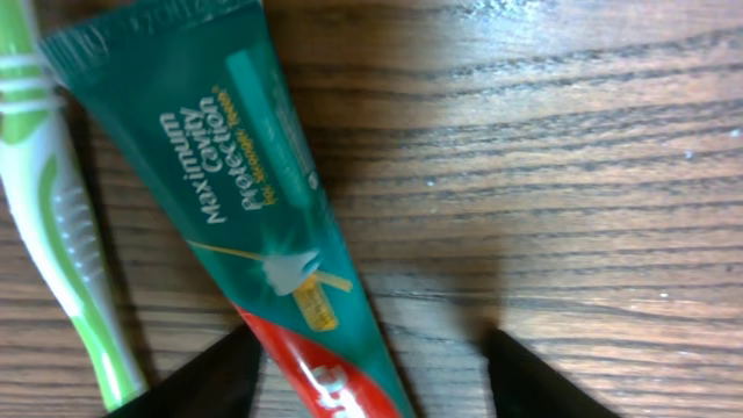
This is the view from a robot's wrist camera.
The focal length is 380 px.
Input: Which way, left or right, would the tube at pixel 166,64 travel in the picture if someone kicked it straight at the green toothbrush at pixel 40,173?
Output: Left.
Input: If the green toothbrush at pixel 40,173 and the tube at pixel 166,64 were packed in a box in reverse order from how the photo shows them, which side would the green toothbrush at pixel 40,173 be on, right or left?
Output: Right.
